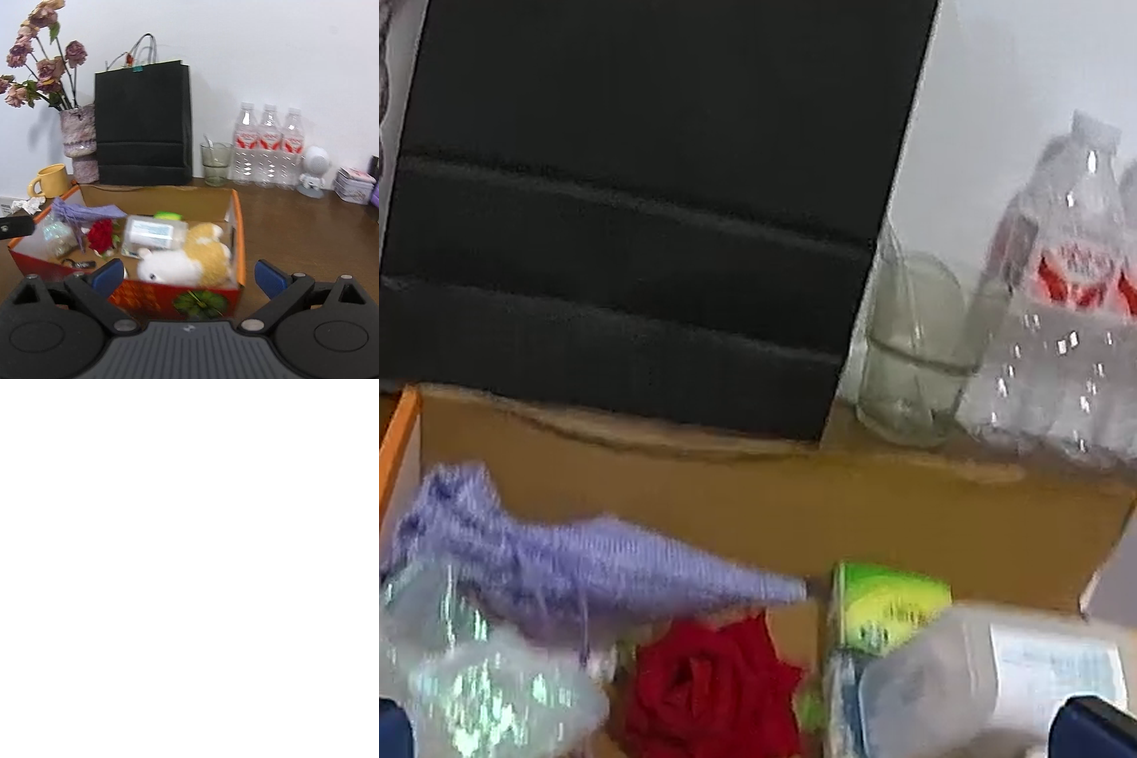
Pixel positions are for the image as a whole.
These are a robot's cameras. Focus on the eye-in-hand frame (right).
proximity winner the spot at pixel <478, 86> vs the glittery bag seen at <472, 703>: glittery bag seen at <472, 703>
the spot at pixel <1061, 245> distance to camera (cm): 60.2
camera-to-purple knit pouch seen at <592, 562> distance (cm): 28.6
